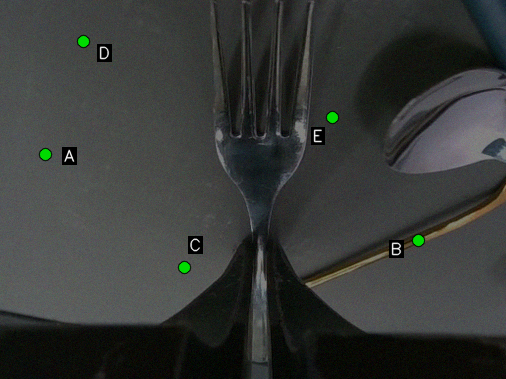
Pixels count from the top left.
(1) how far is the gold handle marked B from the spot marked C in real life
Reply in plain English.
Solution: Approximately 9.3 centimeters.
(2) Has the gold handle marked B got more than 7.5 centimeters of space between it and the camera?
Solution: Yes
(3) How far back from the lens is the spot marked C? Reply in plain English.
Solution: About 15.6 centimeters.
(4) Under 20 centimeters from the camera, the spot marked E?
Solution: Yes
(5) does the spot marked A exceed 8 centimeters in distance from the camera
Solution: Yes
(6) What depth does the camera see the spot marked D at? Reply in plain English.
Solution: It's roughly 9.5 centimeters from the lens.
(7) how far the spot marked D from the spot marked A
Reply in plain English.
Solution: Close to 4.0 centimeters.
